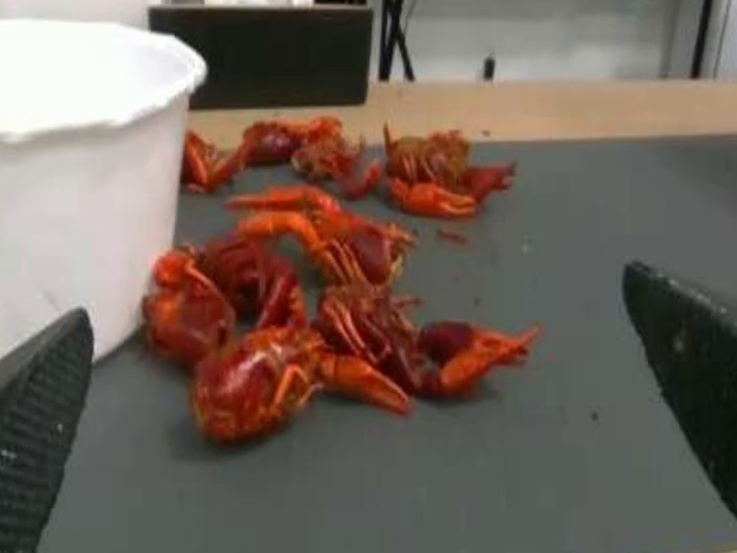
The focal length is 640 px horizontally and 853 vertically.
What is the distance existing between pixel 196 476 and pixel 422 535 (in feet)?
0.26

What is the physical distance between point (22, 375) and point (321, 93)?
603 millimetres

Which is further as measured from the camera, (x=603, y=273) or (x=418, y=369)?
(x=603, y=273)

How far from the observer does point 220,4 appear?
2.163 feet

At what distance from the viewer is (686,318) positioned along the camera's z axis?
10.7 centimetres

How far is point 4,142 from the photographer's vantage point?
20.0 cm

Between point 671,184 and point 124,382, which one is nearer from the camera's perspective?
point 124,382

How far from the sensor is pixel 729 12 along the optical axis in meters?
2.99

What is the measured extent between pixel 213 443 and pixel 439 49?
9.524ft

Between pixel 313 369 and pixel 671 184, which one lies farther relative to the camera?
pixel 671 184

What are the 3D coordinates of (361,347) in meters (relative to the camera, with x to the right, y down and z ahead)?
(-0.004, 0.023, 0.272)

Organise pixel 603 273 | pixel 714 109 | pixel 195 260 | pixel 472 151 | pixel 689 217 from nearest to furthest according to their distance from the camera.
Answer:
pixel 195 260, pixel 603 273, pixel 689 217, pixel 472 151, pixel 714 109

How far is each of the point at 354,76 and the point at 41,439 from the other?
0.61m

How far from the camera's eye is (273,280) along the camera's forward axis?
29.2cm

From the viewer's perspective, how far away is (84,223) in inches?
9.32

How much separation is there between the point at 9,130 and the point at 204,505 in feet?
0.38

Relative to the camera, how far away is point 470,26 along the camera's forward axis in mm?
3005

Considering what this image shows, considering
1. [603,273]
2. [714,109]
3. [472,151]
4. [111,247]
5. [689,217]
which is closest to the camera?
[111,247]

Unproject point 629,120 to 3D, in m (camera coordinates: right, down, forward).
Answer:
(0.268, -0.122, 0.691)

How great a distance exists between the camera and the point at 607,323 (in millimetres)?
338

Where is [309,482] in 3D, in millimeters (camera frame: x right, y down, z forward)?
(-22, 55, 229)

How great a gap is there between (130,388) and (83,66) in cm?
18.7

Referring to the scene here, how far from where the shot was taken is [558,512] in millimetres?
230
